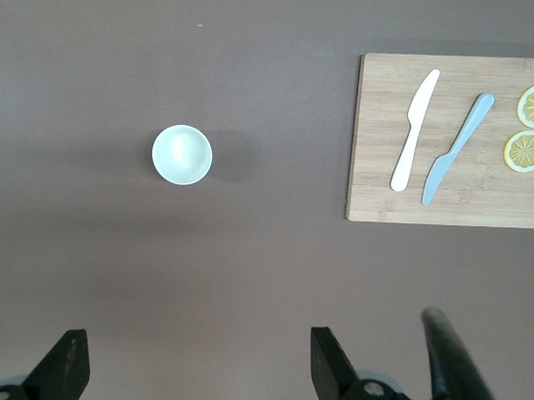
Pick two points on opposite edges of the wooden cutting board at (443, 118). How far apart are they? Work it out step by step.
Actual size ~ 23.5 cm
Endpoints: (440, 223), (446, 55)
Size in pixels = sqrt((446 - 440)**2 + (223 - 55)**2) = 168 px
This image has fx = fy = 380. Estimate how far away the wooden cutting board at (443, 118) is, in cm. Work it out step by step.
Depth = focal length * actual size / size in pixels = 380 * 23.5 / 168 = 53.2 cm
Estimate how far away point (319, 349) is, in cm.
13.2
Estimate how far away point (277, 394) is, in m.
0.63
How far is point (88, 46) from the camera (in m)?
0.53
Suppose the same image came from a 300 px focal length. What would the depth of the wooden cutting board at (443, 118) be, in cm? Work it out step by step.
Depth = focal length * actual size / size in pixels = 300 * 23.5 / 168 = 42.0 cm
